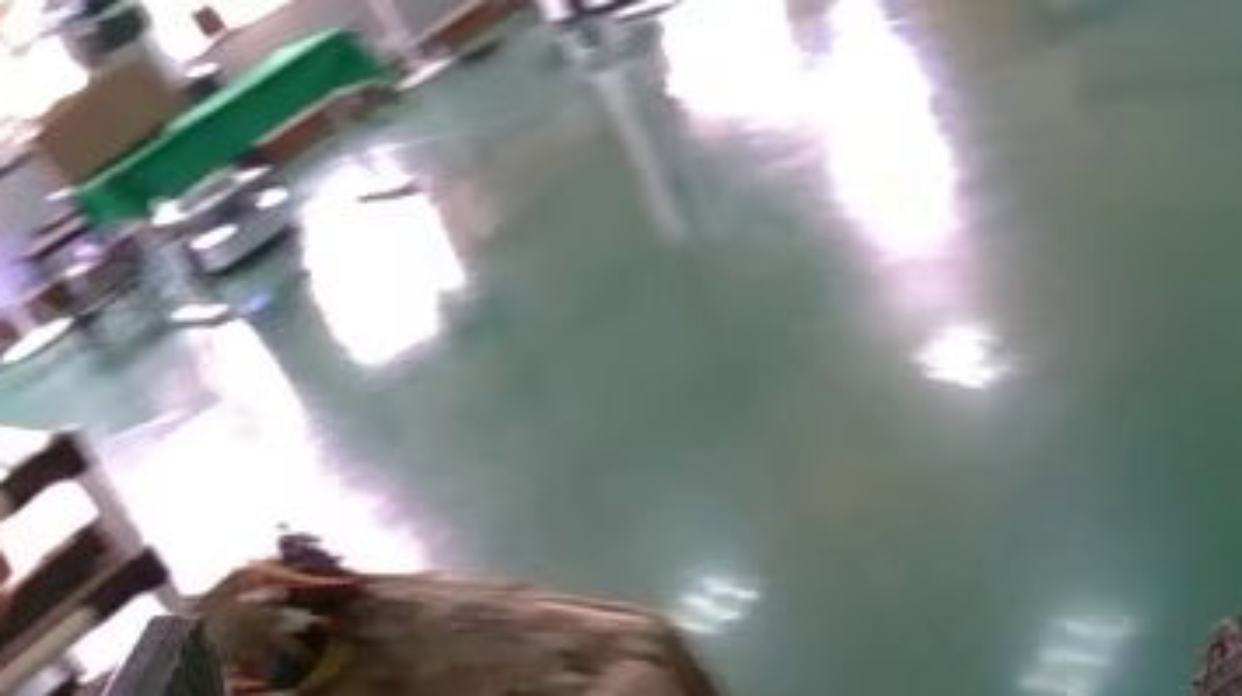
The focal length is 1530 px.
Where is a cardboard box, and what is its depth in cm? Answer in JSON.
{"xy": [124, 106], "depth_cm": 568.5}
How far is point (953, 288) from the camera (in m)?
3.076
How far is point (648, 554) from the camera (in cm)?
277.0
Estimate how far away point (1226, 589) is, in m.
2.009
